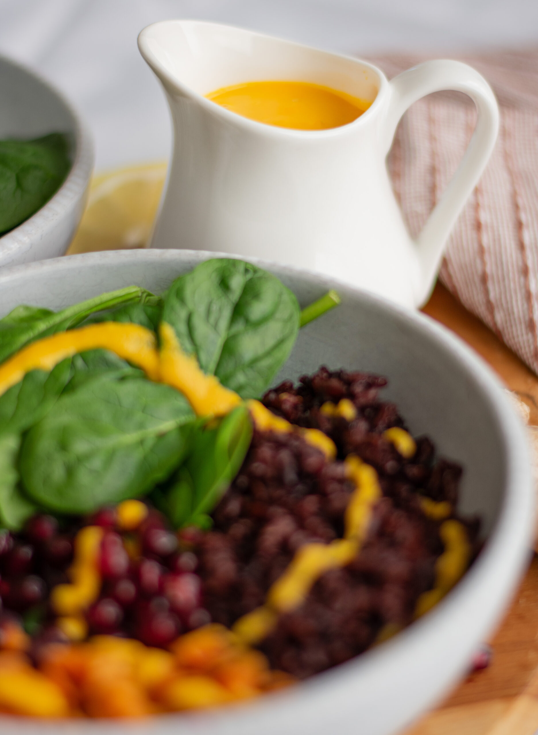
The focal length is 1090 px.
- Whats the length of the pitcher handle
Give it in mm. Digits only.
= 78
- the baby spinach leaf at pixel column 104, row 444, width
Give it in mm. Digits only.
= 31
- Could you tell me how long the white ceramic pitcher is in the real world? Give it in mm. Digits only.
= 111
- I'm wondering whether the pitcher handle is less wide than 14 millimetres. Answer yes or no.
= No
